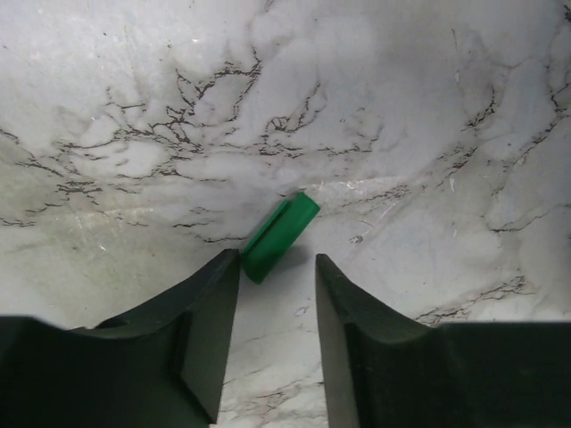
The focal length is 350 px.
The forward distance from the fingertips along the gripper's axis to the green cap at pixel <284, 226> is 0.9 cm.
